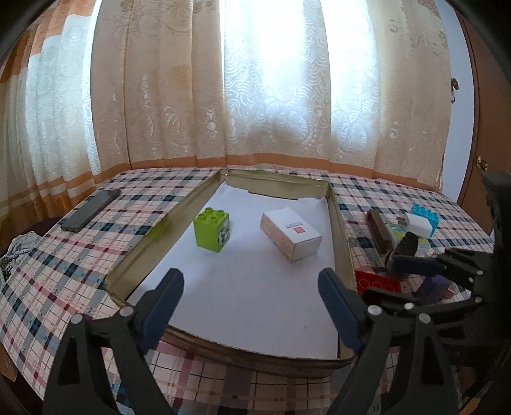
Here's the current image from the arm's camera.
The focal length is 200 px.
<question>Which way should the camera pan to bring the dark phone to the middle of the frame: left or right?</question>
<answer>left</answer>
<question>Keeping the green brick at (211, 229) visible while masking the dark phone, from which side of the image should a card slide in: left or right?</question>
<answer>left</answer>
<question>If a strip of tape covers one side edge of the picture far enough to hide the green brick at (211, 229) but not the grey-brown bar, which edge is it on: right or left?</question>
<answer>left</answer>
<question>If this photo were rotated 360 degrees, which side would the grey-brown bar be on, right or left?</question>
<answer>right</answer>
